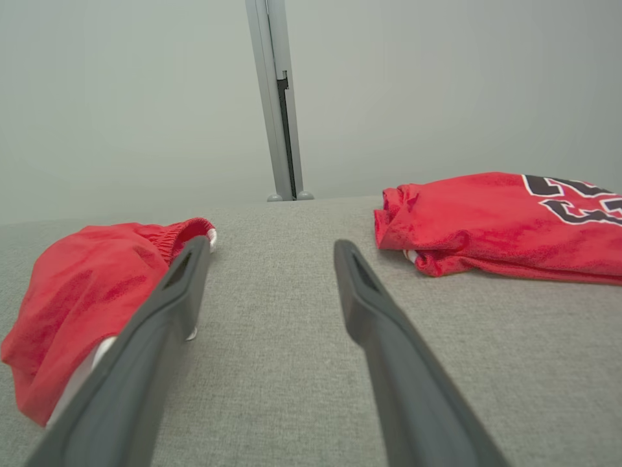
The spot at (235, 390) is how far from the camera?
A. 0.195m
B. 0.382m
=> A.
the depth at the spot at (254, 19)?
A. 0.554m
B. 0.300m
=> A.
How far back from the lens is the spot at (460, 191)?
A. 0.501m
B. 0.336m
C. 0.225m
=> B.
